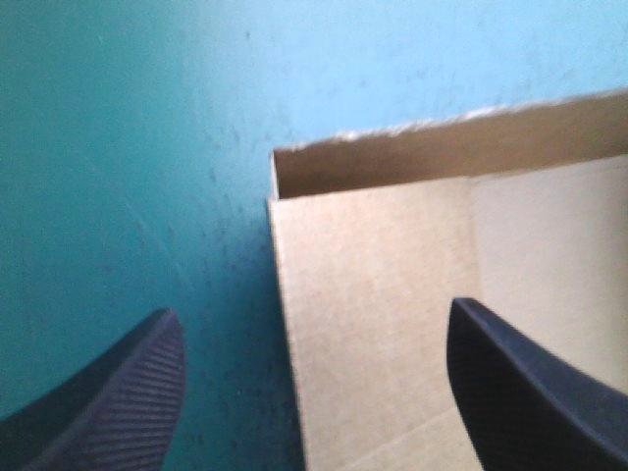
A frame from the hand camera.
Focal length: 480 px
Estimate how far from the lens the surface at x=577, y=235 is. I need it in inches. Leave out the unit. 11.0
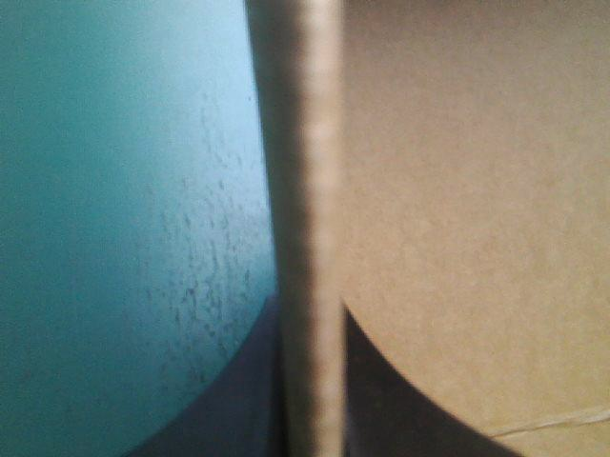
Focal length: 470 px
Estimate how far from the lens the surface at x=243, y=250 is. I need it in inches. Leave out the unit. 13.3
